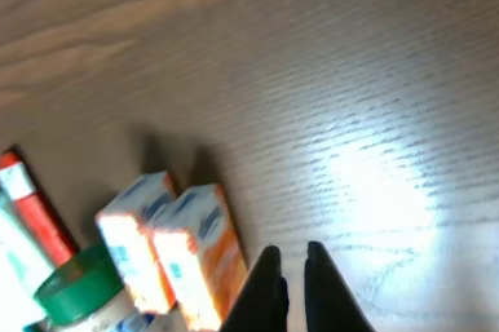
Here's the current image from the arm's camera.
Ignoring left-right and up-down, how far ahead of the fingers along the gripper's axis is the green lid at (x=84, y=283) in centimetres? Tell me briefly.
13.3 centimetres or so.

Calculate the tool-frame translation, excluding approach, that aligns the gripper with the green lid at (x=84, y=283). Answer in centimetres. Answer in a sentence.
Shift 13.3 centimetres to the left and 13.6 centimetres down.

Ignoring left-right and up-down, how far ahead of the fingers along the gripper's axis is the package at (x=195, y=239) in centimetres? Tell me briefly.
11.6 centimetres or so.

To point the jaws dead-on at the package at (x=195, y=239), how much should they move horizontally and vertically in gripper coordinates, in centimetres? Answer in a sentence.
To line the gripper up with the package at (x=195, y=239) in its own frame, it should move 5.1 centimetres to the left and 8.5 centimetres down.

